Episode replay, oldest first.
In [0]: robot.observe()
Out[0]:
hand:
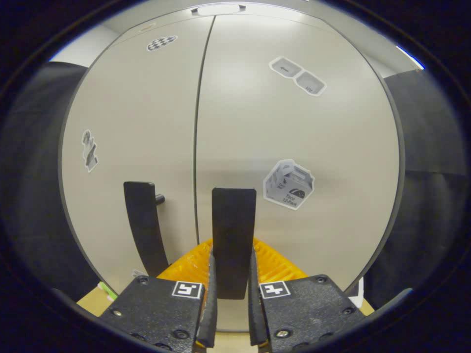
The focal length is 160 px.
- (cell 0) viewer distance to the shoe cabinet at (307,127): 130 millimeters.
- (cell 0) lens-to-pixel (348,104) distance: 123 millimeters.
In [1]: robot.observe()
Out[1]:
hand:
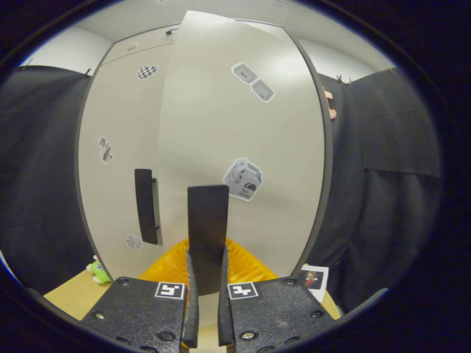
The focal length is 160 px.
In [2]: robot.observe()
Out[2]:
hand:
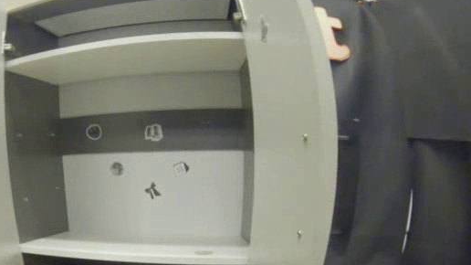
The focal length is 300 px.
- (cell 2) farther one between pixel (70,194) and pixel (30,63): Pixel (70,194).
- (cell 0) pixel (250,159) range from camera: 135 millimeters.
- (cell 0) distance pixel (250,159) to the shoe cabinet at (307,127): 65 millimeters.
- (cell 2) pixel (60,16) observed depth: 596 millimeters.
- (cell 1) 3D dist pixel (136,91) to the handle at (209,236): 309 millimeters.
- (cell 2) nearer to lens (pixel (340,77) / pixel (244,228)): Pixel (244,228).
